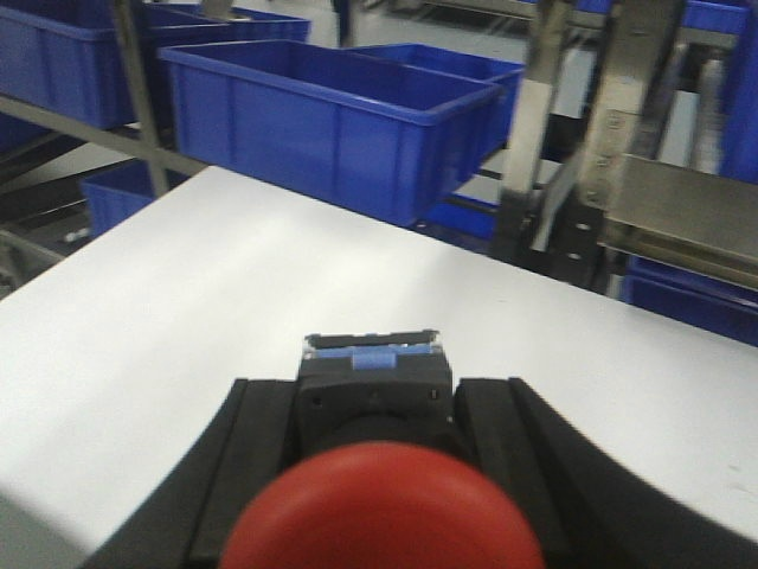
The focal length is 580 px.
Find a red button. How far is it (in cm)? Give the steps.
Location: (377, 522)
Edge pixels: (249, 504), (515, 504)
Size in pixels = 515 - 249 = 266 px
Real size: about 3.4 cm
Depth = focal length * real size / size in pixels = 580 * 3.4 / 266 = 7.4 cm
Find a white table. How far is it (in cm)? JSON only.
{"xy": [179, 321], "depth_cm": 61.7}
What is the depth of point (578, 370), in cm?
59.1
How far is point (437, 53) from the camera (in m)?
1.47
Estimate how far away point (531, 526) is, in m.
0.09
